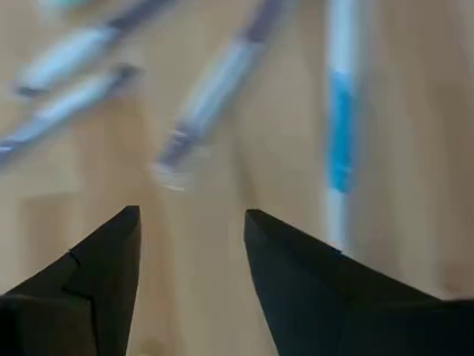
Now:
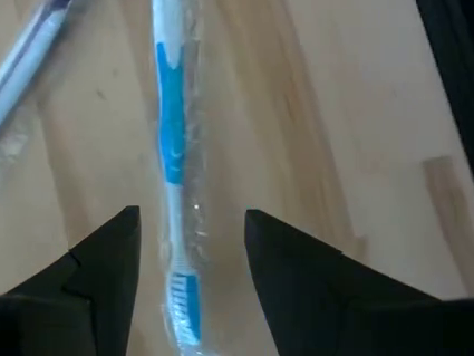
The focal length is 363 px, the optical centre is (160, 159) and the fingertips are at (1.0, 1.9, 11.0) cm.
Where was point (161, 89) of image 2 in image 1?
[334, 111]
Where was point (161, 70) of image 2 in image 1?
[334, 95]
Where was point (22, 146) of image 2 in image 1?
[213, 151]
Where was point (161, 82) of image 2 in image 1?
[335, 105]
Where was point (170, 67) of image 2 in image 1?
[344, 93]
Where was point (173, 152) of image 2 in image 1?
[341, 164]
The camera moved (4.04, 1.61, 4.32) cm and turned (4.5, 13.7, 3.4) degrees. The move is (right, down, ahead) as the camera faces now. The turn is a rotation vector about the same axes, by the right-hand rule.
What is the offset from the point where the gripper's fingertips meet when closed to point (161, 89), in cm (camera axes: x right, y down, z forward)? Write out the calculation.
Same point in image 1: (334, 111)
Lens distortion: small
With the camera's turn undone = (334, 111) rotated by (-4.5, -13.7, -3.4) degrees = (234, 136)
Shift in x = 234 − 161 = 73 px
Pixels from centre = 234 − 160 = 74 px
Depth = (focal length × move right − pixels from centre × move ahead) / shift = (363 × 4.04 − 74 × 4.32) / 73 = (1466.52 − 319.68) / 73 = 1146.84 / 73 = 15.7 cm
Right of the camera = (x − centre x) × depth / focal length = (161 − 160) × 15.7 / 363 = 0.0 cm
Down from the camera = (y − centre y) × depth / focal length = (89 − 159) × 15.7 / 363 = -3.0 cm
From the fingertips = (right, down, depth) − fingertips = (0.0, -3.0, 15.7) − (1.0, 1.9, 11.0) = (-1.0, -4.9, 4.7) cm
Would closing now pinch that exact spot? no
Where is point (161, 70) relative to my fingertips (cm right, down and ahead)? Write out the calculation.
Same point in image 1: (334, 95)
Lens distortion: small
With the camera's turn undone = (334, 95) rotated by (-4.5, -13.7, -3.4) degrees = (232, 121)
Shift in x = 232 − 161 = 71 px
Pixels from centre = 232 − 160 = 72 px
Depth = (focal length × move right − pixels from centre × move ahead) / shift = (363 × 4.04 − 72 × 4.32) / 71 = (1466.52 − 311.04) / 71 = 1155.48 / 71 = 16.3 cm
Right of the camera = (x − centre x) × depth / focal length = (161 − 160) × 16.3 / 363 = 0.0 cm
Down from the camera = (y − centre y) × depth / focal length = (70 − 159) × 16.3 / 363 = -4.0 cm
From the fingertips = (right, down, depth) − fingertips = (0.0, -4.0, 16.3) − (1.0, 1.9, 11.0) = (-1.0, -5.9, 5.3) cm
Would closing now pinch that exact spot? no
